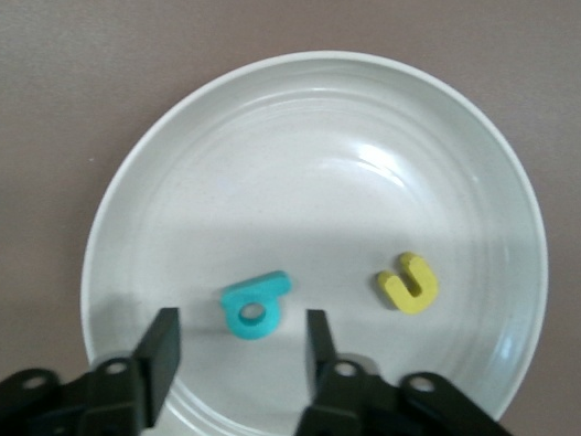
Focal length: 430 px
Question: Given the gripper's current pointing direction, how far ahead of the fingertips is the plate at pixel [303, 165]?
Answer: 3.5 centimetres

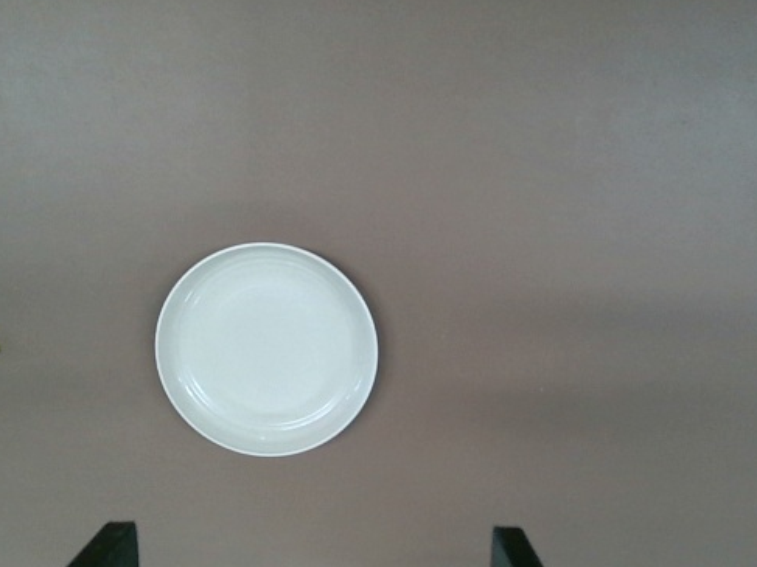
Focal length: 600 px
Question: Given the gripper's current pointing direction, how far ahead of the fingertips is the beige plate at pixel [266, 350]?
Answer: 39.8 centimetres

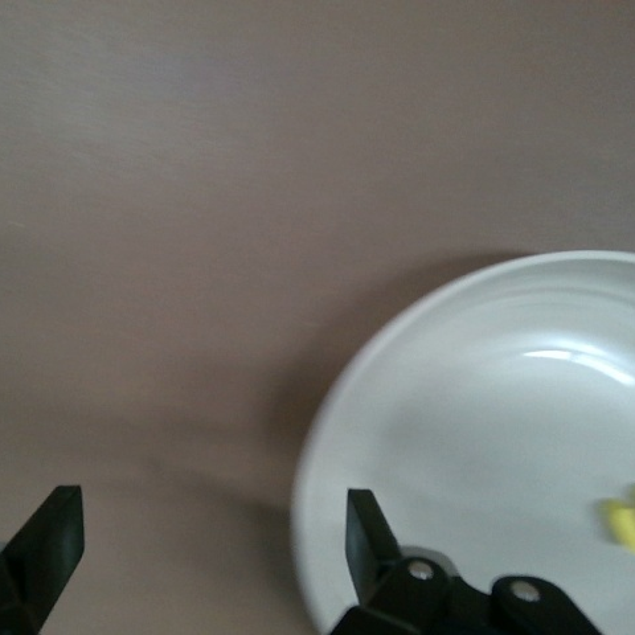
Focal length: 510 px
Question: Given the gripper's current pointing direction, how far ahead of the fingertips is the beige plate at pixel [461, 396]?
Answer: 4.1 centimetres

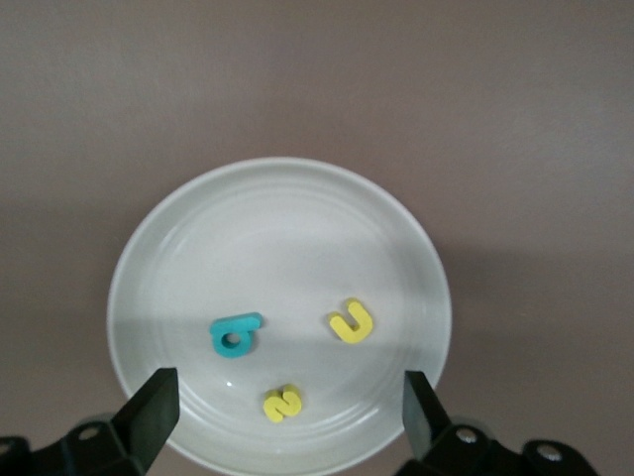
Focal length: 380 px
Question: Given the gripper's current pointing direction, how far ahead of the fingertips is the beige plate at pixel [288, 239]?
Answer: 7.6 centimetres

